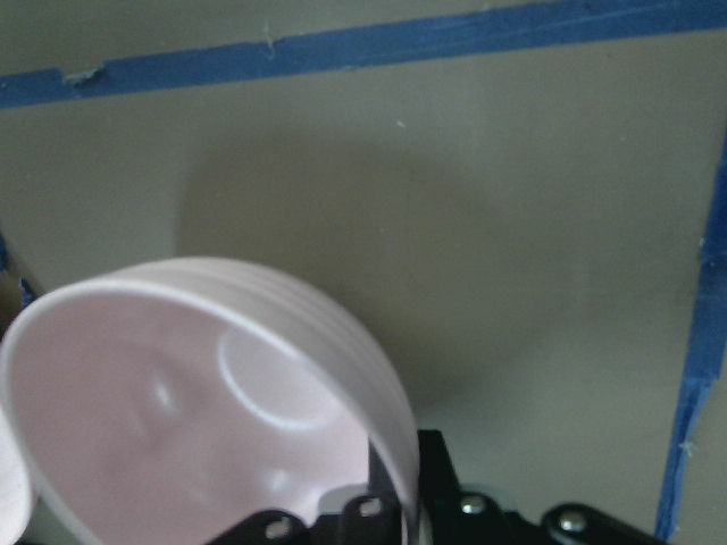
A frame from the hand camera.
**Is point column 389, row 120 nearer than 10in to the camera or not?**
Yes

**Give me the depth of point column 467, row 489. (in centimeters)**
About 11.8cm

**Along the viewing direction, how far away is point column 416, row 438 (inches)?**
About 5.7in

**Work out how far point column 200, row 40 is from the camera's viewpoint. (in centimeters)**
About 14.6cm

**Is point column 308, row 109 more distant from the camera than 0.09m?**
Yes

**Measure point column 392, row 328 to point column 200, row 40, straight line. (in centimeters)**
About 10.2cm

